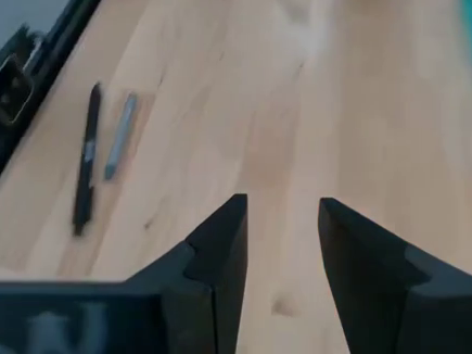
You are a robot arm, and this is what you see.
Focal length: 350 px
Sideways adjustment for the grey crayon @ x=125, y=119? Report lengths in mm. Best guess: 124 millimeters left.
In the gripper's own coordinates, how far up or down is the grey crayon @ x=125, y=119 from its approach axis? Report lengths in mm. The gripper should go 26 millimeters down.
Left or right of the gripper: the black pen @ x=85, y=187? Left!
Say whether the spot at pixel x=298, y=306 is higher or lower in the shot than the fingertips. The spot at pixel x=298, y=306 is lower in the shot.
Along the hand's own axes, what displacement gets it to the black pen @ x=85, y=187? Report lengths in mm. It's 144 millimeters left, 68 millimeters down and 162 millimeters forward.
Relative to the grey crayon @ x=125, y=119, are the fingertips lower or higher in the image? In the image, the fingertips appear lower than the grey crayon @ x=125, y=119.
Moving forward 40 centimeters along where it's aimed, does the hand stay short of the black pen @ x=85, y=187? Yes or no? No.
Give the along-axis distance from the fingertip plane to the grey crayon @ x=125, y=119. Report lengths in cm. 21.8 centimeters.
